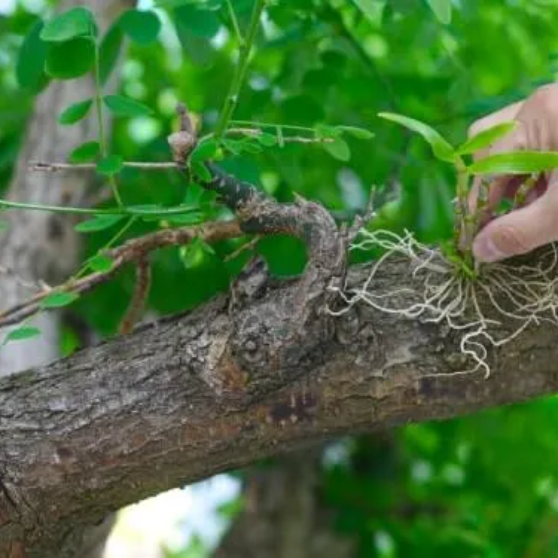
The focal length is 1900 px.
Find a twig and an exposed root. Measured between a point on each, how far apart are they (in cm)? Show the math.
Twig: pixel (94, 165), depth ≈ 109.0 cm
Exposed root: pixel (460, 295), depth ≈ 109.2 cm
Difference in the image plane ≈ 22.3 cm
Depth difference = 109.2 − 109.0 = 0.2 cm
Distance = √(difference in the image plane² + depth difference²) = √(22.3² + 0.2²) = 22.3 cm
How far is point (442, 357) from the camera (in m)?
1.092
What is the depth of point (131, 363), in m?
1.100
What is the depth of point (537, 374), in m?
1.117
